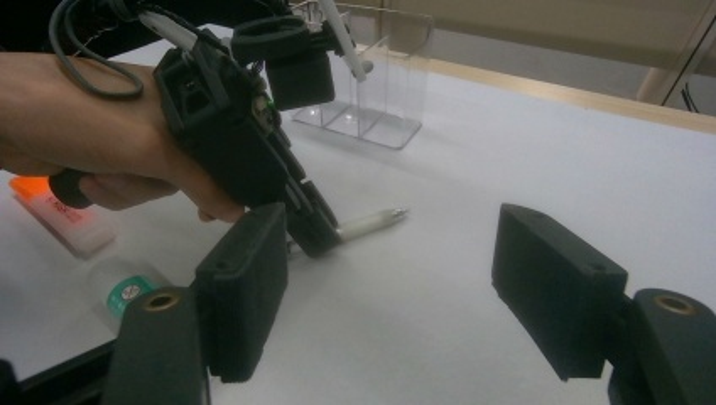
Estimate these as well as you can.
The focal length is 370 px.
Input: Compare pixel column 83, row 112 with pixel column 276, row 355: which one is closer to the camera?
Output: pixel column 83, row 112
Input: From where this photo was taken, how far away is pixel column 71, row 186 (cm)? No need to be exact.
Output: 17 centimeters
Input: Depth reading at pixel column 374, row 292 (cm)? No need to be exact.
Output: 23 centimeters
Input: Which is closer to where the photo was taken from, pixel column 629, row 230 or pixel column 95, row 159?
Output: pixel column 95, row 159
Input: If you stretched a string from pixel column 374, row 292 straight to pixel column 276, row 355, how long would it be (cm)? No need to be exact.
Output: 7 centimeters
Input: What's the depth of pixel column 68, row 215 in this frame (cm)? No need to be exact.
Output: 26 centimeters
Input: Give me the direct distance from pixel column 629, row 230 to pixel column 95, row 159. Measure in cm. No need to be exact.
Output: 33 centimeters
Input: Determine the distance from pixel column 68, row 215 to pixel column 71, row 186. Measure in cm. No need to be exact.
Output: 11 centimeters
